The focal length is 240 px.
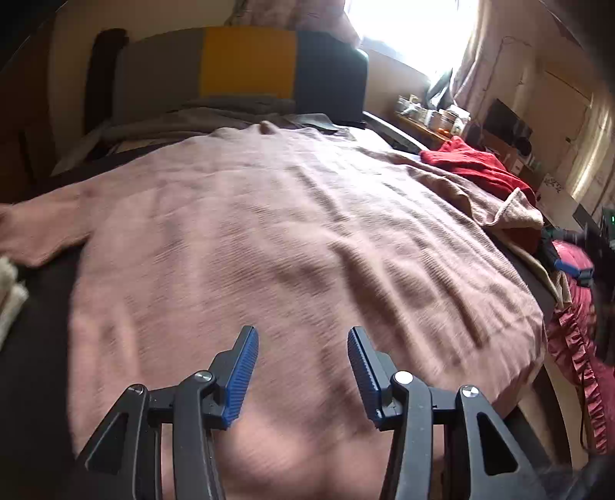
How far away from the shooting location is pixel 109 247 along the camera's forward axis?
0.17 meters

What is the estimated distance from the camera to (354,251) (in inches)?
8.16

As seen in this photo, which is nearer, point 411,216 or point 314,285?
point 314,285

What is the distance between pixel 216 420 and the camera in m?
0.06

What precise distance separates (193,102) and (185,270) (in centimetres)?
82.0

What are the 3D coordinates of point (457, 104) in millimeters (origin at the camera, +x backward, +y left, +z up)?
(-1096, -1069, 1128)

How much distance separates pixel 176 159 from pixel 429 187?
1.404ft

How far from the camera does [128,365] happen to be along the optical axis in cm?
11.2

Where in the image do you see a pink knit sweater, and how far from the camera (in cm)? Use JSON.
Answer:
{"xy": [292, 239], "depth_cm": 20.9}

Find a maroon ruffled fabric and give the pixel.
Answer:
[577, 339]

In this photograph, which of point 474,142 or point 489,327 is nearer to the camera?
point 489,327

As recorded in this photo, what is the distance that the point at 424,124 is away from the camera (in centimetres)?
109.9

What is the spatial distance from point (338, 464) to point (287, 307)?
10.9cm

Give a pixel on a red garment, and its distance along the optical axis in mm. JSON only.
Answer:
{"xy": [473, 165], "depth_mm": 398}

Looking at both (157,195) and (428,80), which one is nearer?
(157,195)

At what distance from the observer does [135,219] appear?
0.644 feet

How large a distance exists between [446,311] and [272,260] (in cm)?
15.8

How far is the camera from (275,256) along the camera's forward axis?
0.632ft

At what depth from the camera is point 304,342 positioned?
5.80 inches

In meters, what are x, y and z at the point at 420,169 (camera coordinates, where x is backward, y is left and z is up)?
(-0.399, -0.230, 0.191)
